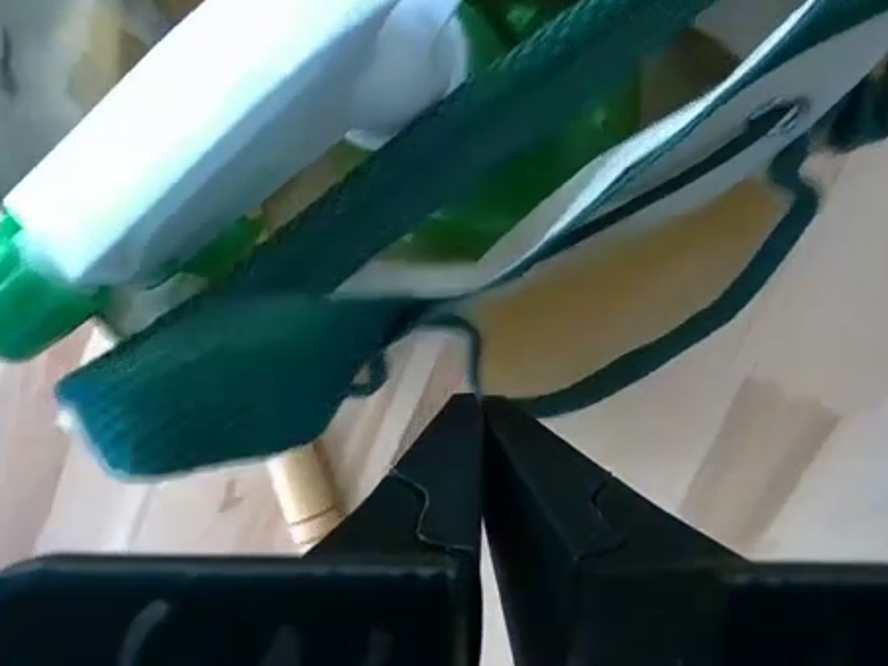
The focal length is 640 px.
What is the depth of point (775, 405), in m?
0.204
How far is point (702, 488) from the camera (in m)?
0.208
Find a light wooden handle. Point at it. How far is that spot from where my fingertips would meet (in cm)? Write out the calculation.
Where the fingertips would meet: pixel (476, 432), depth ≈ 11.0 cm
Light wooden handle: pixel (305, 492), depth ≈ 22.3 cm
Ahead = object depth − fingertip depth = 22.3 − 11.0 = 11.3 cm
Right of the fingertips ≈ -4.9 cm
Down from the fingertips ≈ 4.1 cm
Distance = √(ahead² + right² + down²) = √(11.3² + (-4.9)² + 4.1²) = 13.0 cm
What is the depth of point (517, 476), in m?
0.077
